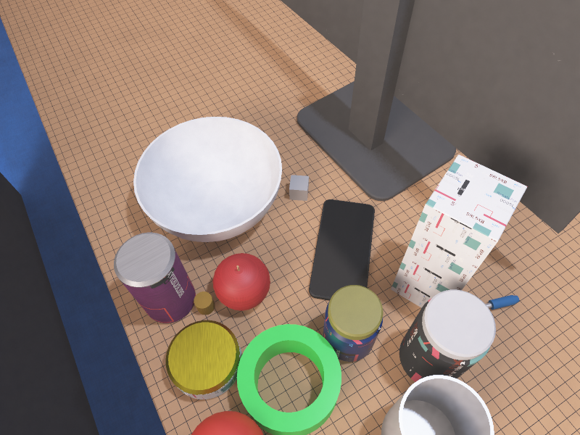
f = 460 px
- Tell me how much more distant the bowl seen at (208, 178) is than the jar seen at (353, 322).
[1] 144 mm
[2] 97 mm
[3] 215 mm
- [3] 215 mm
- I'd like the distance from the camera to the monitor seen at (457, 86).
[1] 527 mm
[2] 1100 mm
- [1] 527 mm
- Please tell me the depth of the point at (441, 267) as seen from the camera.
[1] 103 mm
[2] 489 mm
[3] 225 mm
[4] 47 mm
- [2] 489 mm
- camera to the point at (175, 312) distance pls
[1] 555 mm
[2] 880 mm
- [1] 555 mm
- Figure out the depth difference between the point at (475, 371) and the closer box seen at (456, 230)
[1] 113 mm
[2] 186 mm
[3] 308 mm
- [1] 113 mm
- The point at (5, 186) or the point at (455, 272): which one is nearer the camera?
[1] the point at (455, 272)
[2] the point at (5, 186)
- [1] the point at (455, 272)
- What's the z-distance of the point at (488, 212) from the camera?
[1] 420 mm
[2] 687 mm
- [1] 420 mm
